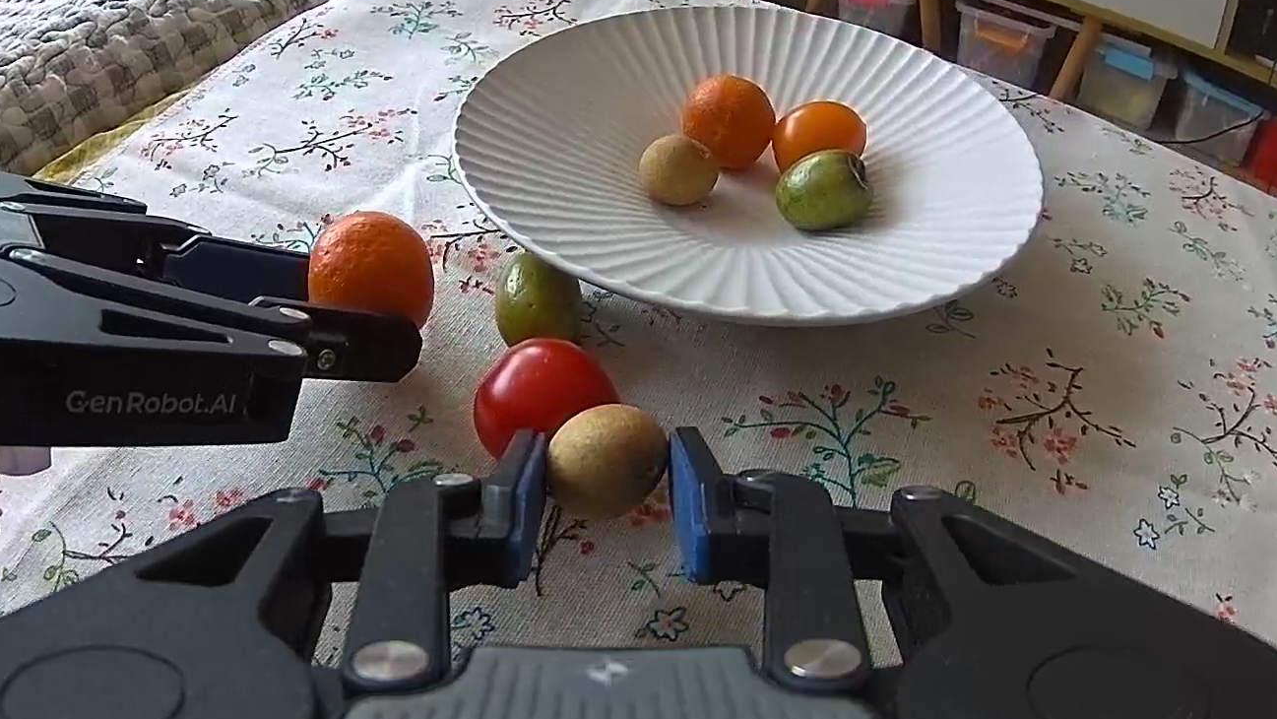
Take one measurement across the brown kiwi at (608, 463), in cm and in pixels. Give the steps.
Real size ≈ 2.2 cm
Edge pixels: (603, 404), (613, 517)
Apparent size = √((613 - 603)² + (517 - 404)²) = 113 px
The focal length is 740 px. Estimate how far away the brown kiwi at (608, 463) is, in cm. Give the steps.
Distance from the camera = focal length · real size / apparent size = 740 · 2.2 / 113 = 14.4 cm
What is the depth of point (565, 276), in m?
0.222
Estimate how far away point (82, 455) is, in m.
0.190
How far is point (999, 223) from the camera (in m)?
0.208
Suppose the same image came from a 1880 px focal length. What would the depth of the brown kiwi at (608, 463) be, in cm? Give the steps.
Distance from the camera = focal length · real size / apparent size = 1880 · 2.2 / 113 = 36.6 cm
